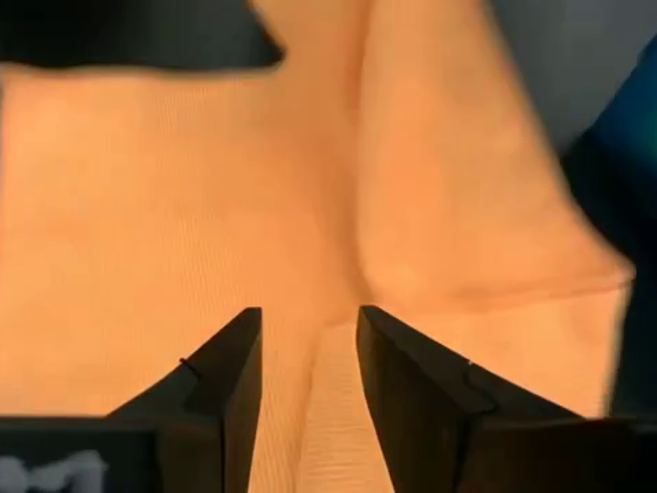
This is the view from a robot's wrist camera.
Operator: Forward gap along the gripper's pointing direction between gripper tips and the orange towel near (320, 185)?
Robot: about 119mm
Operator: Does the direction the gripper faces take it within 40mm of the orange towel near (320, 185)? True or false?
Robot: true
